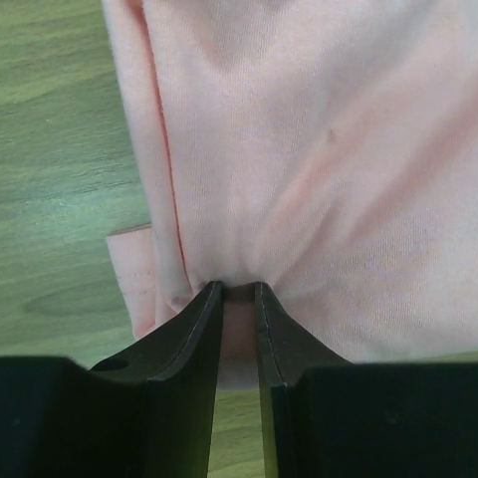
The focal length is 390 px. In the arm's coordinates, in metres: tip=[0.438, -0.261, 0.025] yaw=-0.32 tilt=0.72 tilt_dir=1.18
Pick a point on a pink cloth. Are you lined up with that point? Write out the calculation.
Pink cloth: pixel (360, 156)
Spot straight below the gripper: (236, 287)
Offset right in the image ≈ 0.049 m
Offset up in the image ≈ 0.051 m
Image right, in the arm's axes = (cos(yaw), sin(yaw)) = (cos(-0.32), sin(-0.32)) = (0.949, -0.315)
Image up, in the arm's axes = (-sin(yaw), cos(yaw)) = (0.315, 0.949)
Move = offset right × image right + offset up × image up = 0.049 × (0.949, -0.315) + 0.051 × (0.315, 0.949) = (0.063, 0.033) m
New position = tip + move = (0.438, -0.261) + (0.063, 0.033) = (0.501, -0.228) m
Length of the move = √(0.063² + 0.033²) = 0.071 m
Lined up (within 0.02 m)? 0.071 ≥ 0.02, so no
